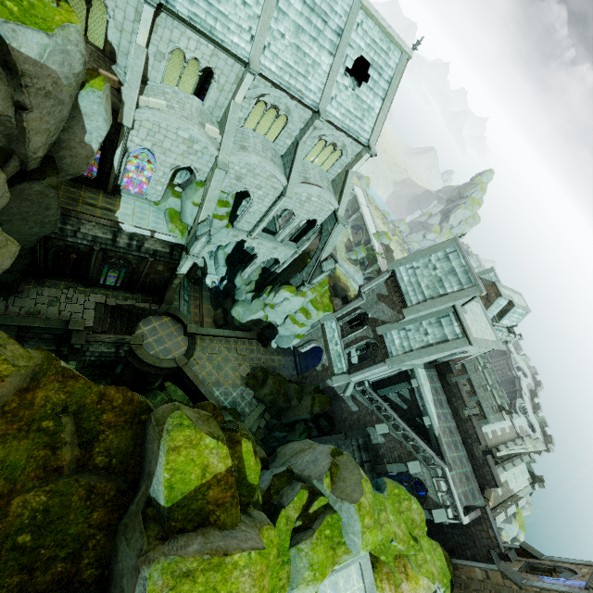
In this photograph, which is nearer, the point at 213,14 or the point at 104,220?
the point at 213,14

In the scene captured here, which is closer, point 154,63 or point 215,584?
point 215,584

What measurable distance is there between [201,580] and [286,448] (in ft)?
42.3

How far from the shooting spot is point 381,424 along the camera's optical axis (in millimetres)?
26859

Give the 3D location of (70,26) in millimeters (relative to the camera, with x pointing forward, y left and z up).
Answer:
(10141, 7716, 9237)

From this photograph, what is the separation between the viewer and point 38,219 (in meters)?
15.1

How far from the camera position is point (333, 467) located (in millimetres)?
16578

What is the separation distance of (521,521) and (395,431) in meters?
57.2

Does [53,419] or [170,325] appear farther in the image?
[170,325]

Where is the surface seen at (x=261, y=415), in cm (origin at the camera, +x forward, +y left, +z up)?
(3092, 362, -1242)

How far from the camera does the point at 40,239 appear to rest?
19.6m

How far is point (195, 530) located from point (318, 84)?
2638cm

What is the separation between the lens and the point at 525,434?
55938 millimetres

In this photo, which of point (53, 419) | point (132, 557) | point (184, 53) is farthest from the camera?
point (184, 53)

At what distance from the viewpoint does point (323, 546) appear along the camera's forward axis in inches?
539

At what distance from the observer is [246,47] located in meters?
18.7

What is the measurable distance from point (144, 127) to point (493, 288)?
44200mm

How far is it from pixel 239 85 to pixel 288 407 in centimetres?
2813

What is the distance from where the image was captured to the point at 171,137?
1920 cm

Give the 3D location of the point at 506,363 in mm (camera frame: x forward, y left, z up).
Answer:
(70000, -49547, -15859)

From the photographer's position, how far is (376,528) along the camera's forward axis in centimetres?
1477

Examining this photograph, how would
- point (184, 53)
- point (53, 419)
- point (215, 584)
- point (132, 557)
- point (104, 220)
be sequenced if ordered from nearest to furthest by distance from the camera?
point (215, 584) → point (132, 557) → point (53, 419) → point (184, 53) → point (104, 220)

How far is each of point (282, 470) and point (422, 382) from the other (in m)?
16.8
